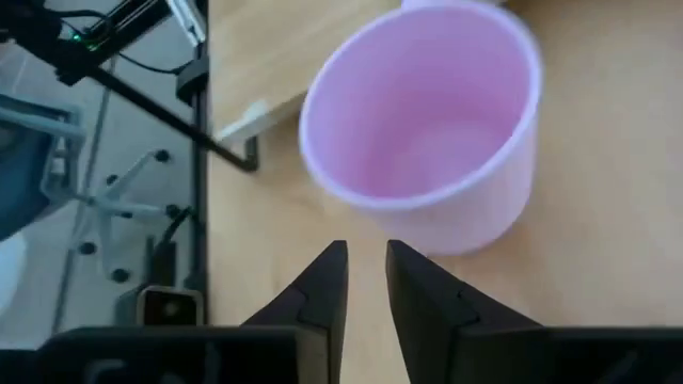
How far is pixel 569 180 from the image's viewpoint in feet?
0.559

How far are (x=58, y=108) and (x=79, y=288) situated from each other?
0.929 metres

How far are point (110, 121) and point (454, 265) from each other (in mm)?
2662

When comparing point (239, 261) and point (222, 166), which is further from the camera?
point (222, 166)

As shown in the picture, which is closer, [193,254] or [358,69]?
[358,69]

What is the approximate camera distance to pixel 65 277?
1.822 m

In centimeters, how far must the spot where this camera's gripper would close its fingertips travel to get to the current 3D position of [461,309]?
4.7

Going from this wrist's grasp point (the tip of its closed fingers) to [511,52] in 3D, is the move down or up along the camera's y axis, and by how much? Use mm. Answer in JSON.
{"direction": "up", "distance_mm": 68}

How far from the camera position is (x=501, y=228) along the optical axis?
156 mm

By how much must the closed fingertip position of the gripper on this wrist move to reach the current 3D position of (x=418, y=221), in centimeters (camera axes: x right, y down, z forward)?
(1.8, -0.9, 1.2)

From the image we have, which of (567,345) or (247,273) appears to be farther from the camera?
(247,273)

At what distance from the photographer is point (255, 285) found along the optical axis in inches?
9.22

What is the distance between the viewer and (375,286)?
0.643 ft

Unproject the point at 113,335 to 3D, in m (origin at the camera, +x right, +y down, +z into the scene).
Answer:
(-0.022, 0.014, 0.034)

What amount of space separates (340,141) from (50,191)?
1.511 meters

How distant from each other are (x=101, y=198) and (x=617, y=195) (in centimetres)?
191.2

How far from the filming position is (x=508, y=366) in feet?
0.158

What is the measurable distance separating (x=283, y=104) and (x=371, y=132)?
0.269 ft

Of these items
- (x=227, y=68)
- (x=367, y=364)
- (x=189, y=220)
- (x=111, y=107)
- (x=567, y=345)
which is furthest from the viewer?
(x=111, y=107)

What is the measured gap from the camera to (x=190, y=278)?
254 mm

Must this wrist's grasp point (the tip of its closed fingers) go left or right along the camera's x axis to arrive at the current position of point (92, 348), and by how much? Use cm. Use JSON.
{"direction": "left", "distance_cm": 3.5}

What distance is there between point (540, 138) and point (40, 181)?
5.089ft

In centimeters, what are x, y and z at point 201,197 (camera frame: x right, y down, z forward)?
(-11.7, 0.2, 29.3)

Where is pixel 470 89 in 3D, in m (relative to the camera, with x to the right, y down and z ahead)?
(0.059, -0.047, 0.153)

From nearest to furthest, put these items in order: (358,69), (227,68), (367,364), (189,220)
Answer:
(358,69), (367,364), (227,68), (189,220)

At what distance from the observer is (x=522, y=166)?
0.398ft

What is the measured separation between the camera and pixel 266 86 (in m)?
0.236
